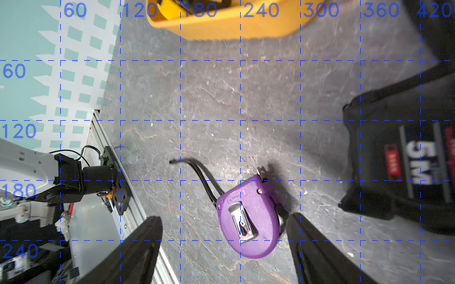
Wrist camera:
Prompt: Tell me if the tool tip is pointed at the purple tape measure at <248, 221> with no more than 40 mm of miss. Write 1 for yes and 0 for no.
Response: 0

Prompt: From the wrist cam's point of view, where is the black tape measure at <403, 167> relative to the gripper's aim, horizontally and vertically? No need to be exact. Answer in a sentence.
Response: Lining up the fingers on the black tape measure at <403, 167> means moving them 100 mm right and 34 mm up.

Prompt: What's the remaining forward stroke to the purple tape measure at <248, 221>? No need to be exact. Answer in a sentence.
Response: Depth-wise, along the approach, the purple tape measure at <248, 221> lies in front of the fingers by 43 mm.

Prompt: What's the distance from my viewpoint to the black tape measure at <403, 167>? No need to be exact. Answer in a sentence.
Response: The range from the camera to the black tape measure at <403, 167> is 89 mm.

